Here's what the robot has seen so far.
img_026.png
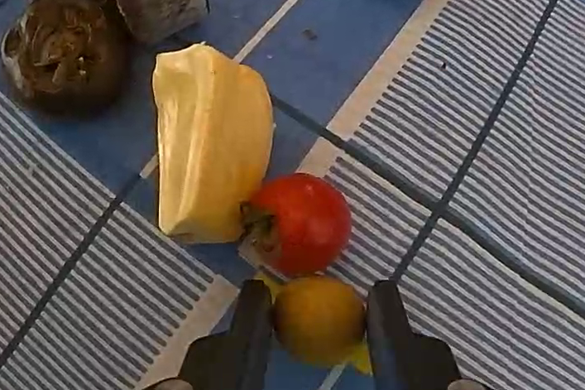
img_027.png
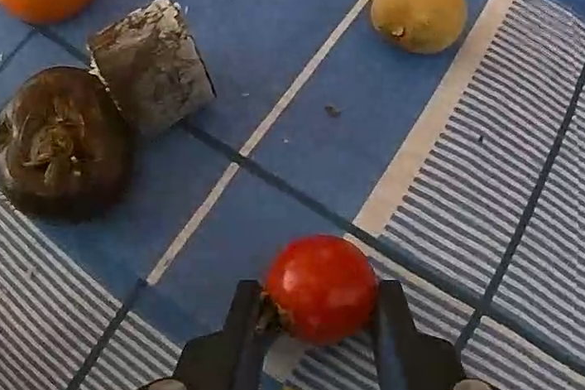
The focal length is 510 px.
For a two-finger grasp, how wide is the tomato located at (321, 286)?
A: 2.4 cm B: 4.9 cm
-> A
